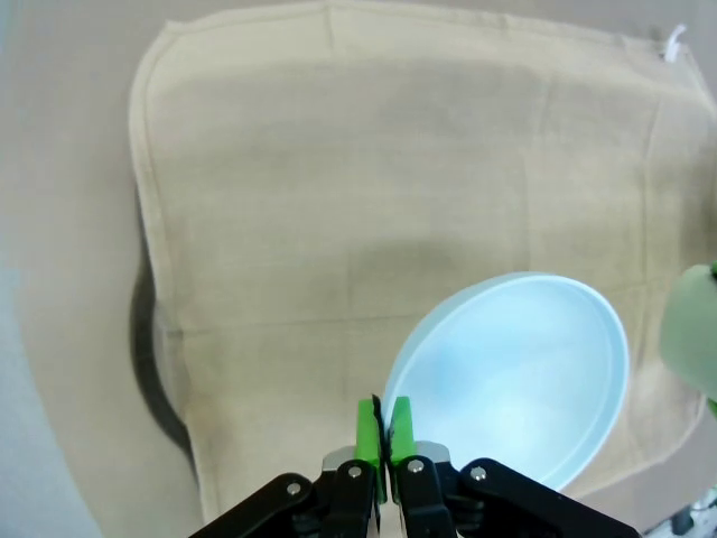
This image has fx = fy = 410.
Prompt: Camera-to-pixel (198, 157) range?
Response: The depth is 19.2cm.

Prompt: Calculate the distance from pixel (308, 159) to pixel (289, 100).
Response: Somewhere around 3.3cm.

Prompt: Report the depth value at pixel (598, 430).
Response: 16.3cm, roughly.

